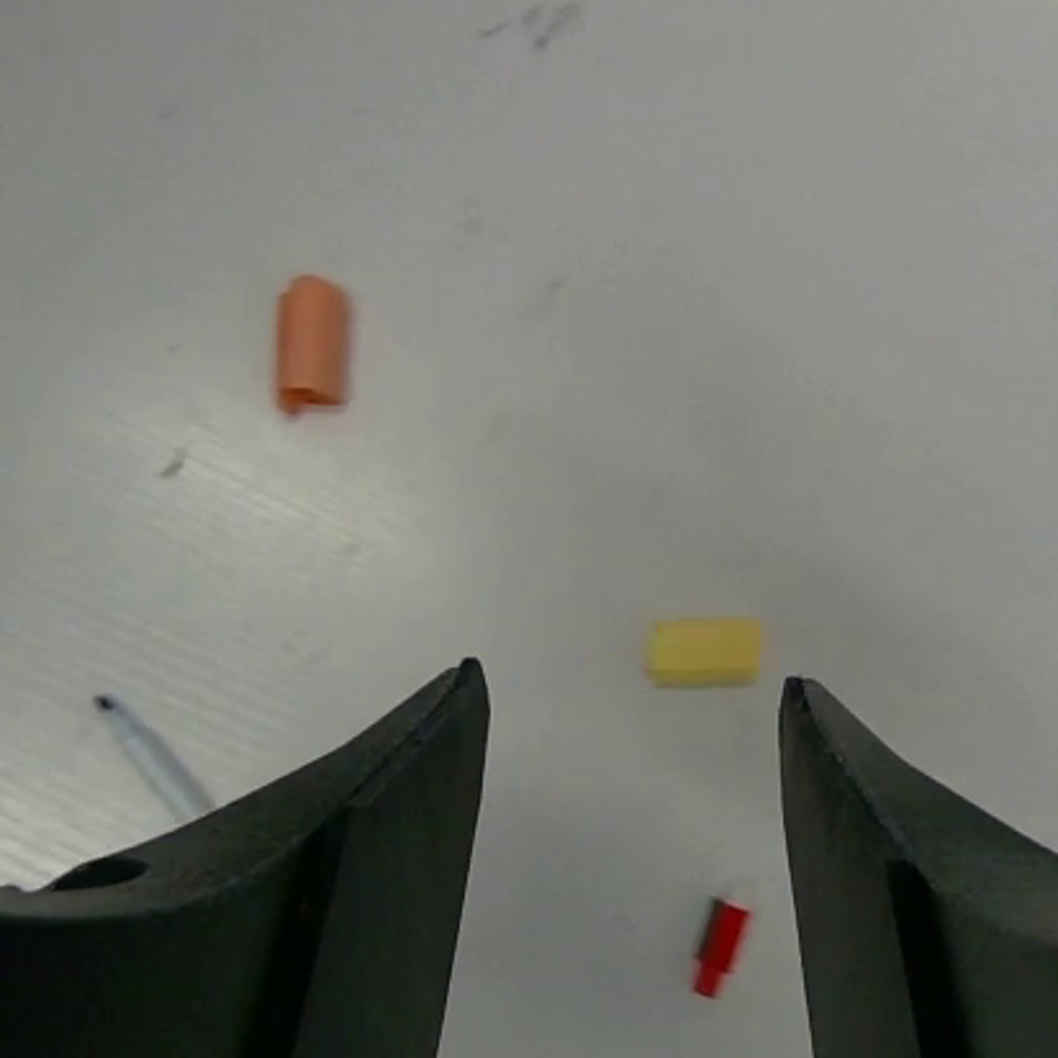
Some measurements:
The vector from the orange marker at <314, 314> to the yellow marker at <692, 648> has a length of 0.172 m.
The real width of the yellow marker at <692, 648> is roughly 0.023 m.
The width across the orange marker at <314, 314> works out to 0.022 m.
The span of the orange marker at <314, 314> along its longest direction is 0.042 m.
